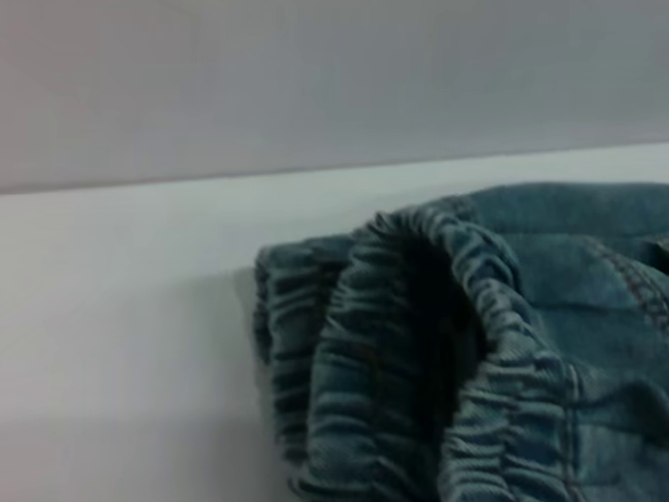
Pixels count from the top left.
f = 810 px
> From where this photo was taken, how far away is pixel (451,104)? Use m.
approximately 0.339 meters
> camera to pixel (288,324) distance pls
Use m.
approximately 0.269 meters
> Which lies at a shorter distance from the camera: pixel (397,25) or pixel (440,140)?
pixel (397,25)
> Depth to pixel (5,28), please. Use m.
approximately 0.251 meters
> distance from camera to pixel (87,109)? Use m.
approximately 0.285 meters
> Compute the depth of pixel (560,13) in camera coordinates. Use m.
approximately 0.317 meters
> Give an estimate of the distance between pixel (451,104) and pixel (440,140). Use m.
approximately 0.021 meters
